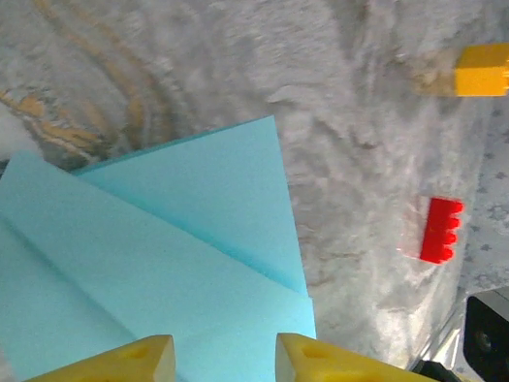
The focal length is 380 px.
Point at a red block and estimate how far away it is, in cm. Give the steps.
Location: (441, 229)
Endpoints: (435, 263), (448, 198)
Apparent size = sqrt((448 - 435)^2 + (263 - 198)^2) = 66 px
Actual size ≈ 6.4 cm
Depth = focal length * actual size / apparent size = 380 * 6.4 / 66 = 36.8 cm
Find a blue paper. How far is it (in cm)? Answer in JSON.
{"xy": [145, 270], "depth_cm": 11.2}
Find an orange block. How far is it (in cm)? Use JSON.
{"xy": [488, 69], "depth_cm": 32.4}
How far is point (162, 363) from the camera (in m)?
0.077
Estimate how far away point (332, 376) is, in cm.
7.0
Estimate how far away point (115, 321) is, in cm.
11.4
